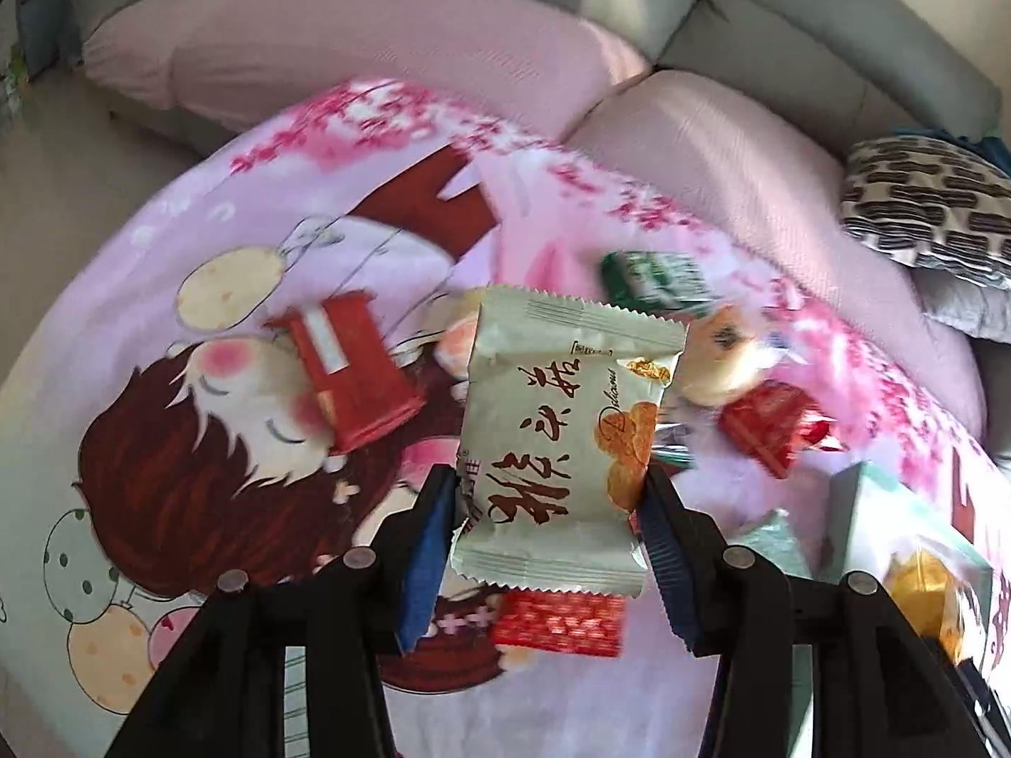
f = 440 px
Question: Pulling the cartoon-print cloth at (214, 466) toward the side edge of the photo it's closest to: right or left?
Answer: left

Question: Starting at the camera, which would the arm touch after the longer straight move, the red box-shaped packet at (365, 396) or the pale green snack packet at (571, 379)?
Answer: the red box-shaped packet

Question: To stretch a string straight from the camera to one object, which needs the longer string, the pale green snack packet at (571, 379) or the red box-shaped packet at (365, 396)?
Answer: the red box-shaped packet

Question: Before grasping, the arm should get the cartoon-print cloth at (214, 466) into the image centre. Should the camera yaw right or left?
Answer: left

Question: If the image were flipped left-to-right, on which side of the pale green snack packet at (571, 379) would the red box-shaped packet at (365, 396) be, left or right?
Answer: right

